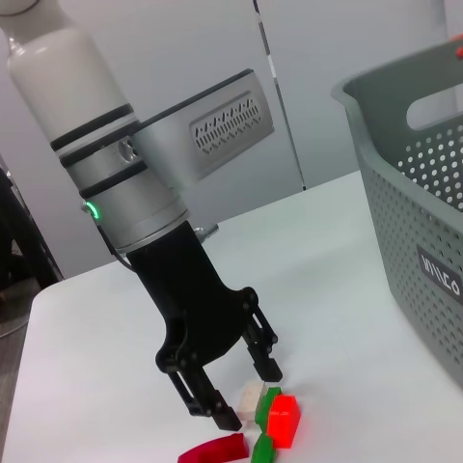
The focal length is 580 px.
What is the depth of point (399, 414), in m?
0.41
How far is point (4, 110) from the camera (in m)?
0.81
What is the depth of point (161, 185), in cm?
37.2
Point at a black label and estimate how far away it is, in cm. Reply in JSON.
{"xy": [432, 267], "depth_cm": 36.7}
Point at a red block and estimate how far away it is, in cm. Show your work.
Pixel: (285, 414)
Opposite edges: (268, 419), (297, 424)
Apparent size = sqrt((297 - 268)**2 + (424 - 419)**2) = 29 px
Actual size ~ 2.2 cm
Depth = focal length * actual size / apparent size = 580 * 2.2 / 29 = 44.0 cm
